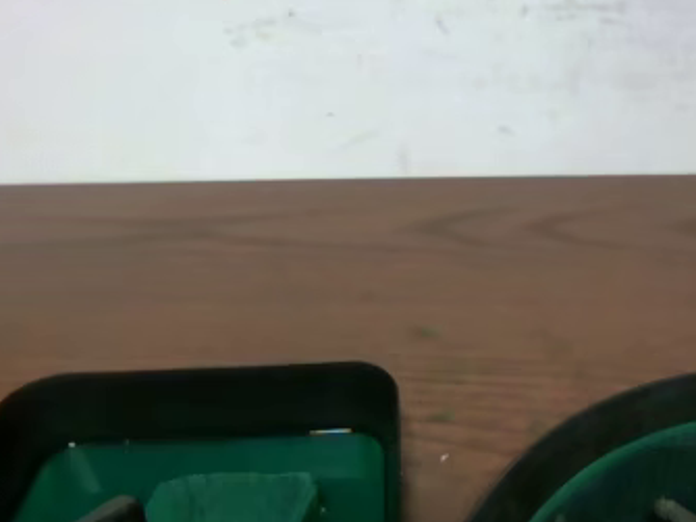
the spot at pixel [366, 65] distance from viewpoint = 56.7 cm
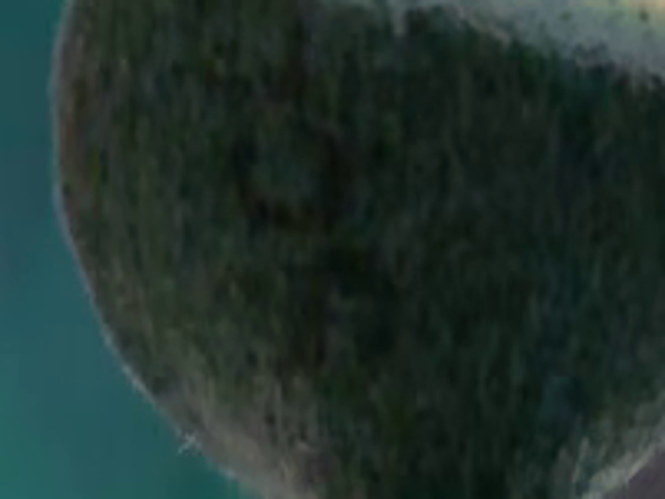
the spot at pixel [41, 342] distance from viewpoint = 25.9 cm
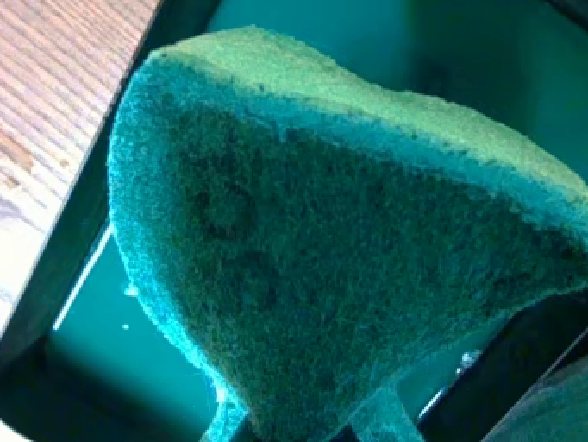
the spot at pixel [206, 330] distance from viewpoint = 8.0 cm
